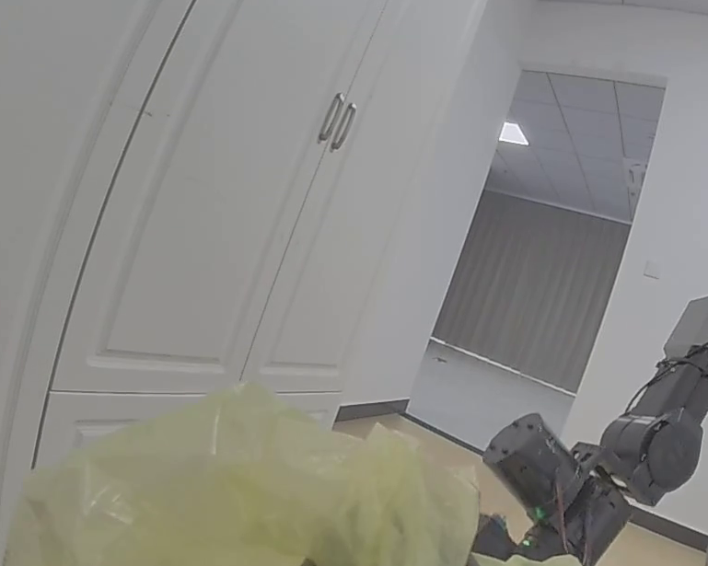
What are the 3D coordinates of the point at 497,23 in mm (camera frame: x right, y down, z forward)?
(838, -1543, 2520)

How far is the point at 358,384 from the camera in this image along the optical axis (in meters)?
2.509

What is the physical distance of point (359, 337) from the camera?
4.253 feet

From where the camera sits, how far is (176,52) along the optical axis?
64.8 cm

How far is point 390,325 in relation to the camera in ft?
8.584

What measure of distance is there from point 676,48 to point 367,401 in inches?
109.00

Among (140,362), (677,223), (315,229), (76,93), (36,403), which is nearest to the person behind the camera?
(76,93)

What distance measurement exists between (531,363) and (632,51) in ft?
10.807

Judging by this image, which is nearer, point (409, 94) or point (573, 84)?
point (409, 94)

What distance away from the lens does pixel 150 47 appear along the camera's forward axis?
616 mm

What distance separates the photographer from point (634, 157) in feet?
14.461

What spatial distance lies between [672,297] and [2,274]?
2.655 m

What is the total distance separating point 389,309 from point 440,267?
1.761 ft

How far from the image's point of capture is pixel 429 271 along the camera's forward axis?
9.168 feet

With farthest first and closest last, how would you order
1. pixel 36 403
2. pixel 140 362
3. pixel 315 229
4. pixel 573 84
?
pixel 573 84 → pixel 315 229 → pixel 140 362 → pixel 36 403

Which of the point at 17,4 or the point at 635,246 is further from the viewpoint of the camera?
the point at 635,246

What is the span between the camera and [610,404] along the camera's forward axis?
226.3 cm

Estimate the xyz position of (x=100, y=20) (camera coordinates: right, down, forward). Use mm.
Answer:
(-344, -344, 546)

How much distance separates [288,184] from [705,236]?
2278 millimetres

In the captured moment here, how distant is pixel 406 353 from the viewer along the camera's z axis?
2.881 m

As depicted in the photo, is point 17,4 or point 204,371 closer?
point 17,4

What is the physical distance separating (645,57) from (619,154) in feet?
7.826

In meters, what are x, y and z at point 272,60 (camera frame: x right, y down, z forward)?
(-0.147, -0.390, 0.786)
